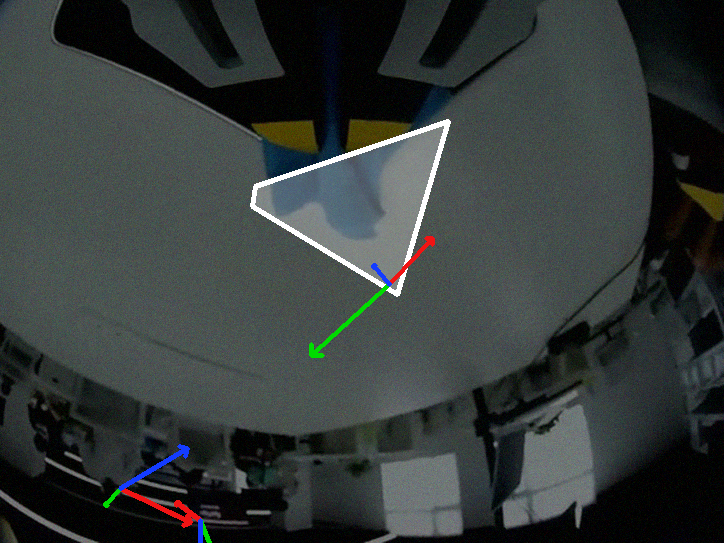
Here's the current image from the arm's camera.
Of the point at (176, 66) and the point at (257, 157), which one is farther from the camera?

The point at (257, 157)

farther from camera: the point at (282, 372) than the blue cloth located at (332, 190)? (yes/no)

Yes

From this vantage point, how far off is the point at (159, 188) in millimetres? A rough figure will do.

Approximately 131 mm

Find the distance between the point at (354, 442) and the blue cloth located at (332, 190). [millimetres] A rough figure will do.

Approximately 3865 mm

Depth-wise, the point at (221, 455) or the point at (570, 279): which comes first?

The point at (570, 279)

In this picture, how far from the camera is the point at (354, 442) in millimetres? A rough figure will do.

Approximately 3185 mm

